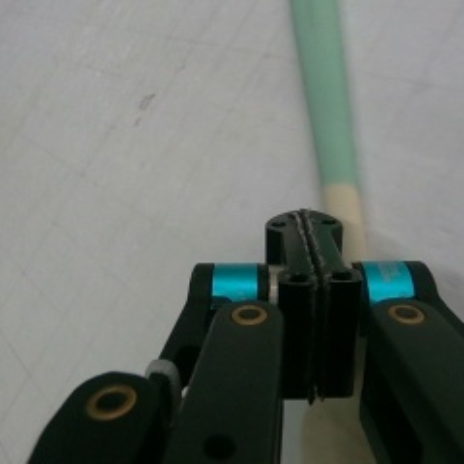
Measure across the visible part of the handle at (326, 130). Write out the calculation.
Actual size ≈ 1.2 cm
Opposite edges: (311, 132), (352, 127)
Size in the image = √((352 − 311)² + (132 − 127)²) = 41 px
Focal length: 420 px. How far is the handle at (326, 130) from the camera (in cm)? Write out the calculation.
Depth = focal length × actual size / size in the image = 420 × 1.2 / 41 = 12.3 cm
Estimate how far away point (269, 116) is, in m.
0.14
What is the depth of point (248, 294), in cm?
8.0
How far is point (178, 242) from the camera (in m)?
0.14
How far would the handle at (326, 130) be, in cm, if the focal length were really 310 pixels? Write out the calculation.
Depth = focal length × actual size / size in the image = 310 × 1.2 / 41 = 9.1 cm
